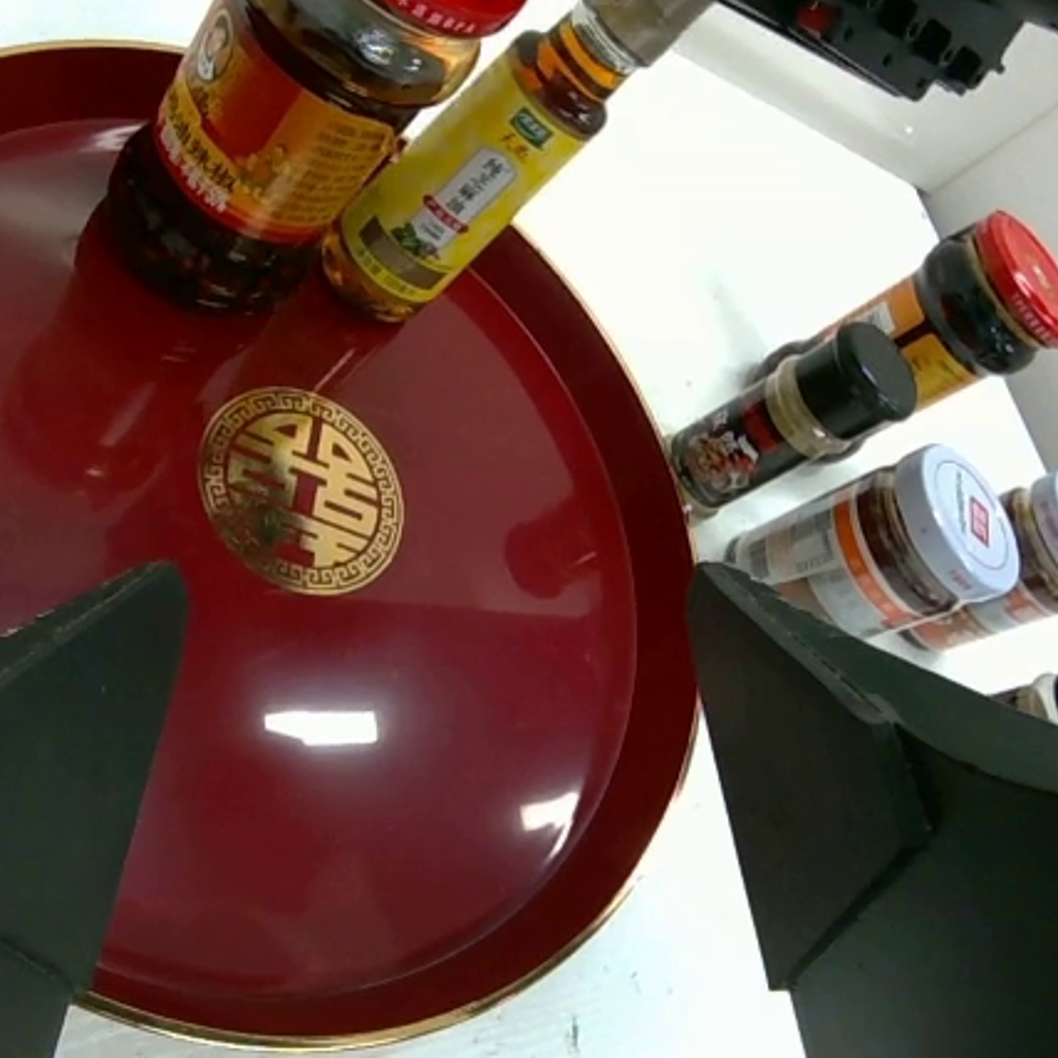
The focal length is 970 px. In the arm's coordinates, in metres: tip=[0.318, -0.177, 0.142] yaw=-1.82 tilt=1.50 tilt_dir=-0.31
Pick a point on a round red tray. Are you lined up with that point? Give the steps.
Round red tray: pixel (422, 754)
Spot straight below the gripper: (143, 779)
Offset right in the picture ≈ 0.080 m
Offset up in the picture ≈ 0.020 m
Picture right, in the arm's axes = (cos(yaw), sin(yaw)) = (cos(-1.82), sin(-1.82)) = (-0.247, -0.969)
Picture up, in the arm's axes = (-sin(yaw), cos(yaw)) = (0.969, -0.247)
Move = offset right × picture right + offset up × picture up = 0.080 × (-0.247, -0.969) + 0.020 × (0.969, -0.247) = (0.000, -0.082) m
Target = tip + move = (0.318, -0.177) + (0.000, -0.082) = (0.318, -0.259) m
Length of the move = √(0.000² + (-0.082)²) = 0.082 m
Lined up (within 0.02 m)? 0.082 ≥ 0.02, so no
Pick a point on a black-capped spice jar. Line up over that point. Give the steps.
Black-capped spice jar: pixel (823, 400)
Spot straight below the gripper: (143, 779)
Offset right in the picture ≈ 0.192 m
Offset up in the picture ≈ 0.147 m
Picture right, in the arm's axes = (cos(yaw), sin(yaw)) = (cos(-1.82), sin(-1.82)) = (-0.247, -0.969)
Picture up, in the arm's axes = (-sin(yaw), cos(yaw)) = (0.969, -0.247)
Move = offset right × picture right + offset up × picture up = 0.192 × (-0.247, -0.969) + 0.147 × (0.969, -0.247) = (0.095, -0.222) m
Target = tip + move = (0.318, -0.177) + (0.095, -0.222) = (0.413, -0.399) m
Length of the move = √(0.095² + (-0.222)²) = 0.241 m
Lined up to begin with (within 0.02 m)? 0.241 ≥ 0.02, so no
